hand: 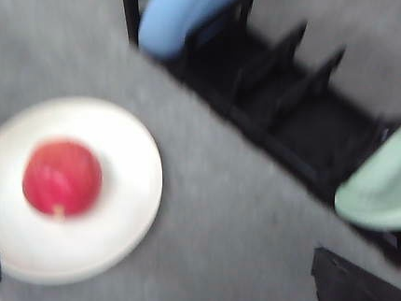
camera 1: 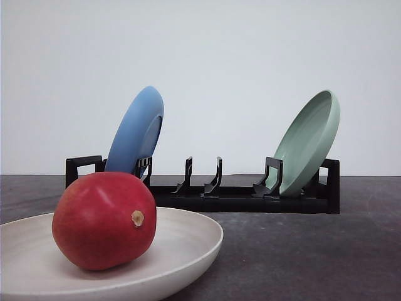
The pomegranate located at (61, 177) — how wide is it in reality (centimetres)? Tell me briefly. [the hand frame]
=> roughly 7.3 centimetres
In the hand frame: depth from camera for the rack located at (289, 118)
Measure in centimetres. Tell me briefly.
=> Close to 48.3 centimetres.
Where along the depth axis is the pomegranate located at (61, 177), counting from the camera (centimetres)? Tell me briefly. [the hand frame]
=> Approximately 38.6 centimetres.
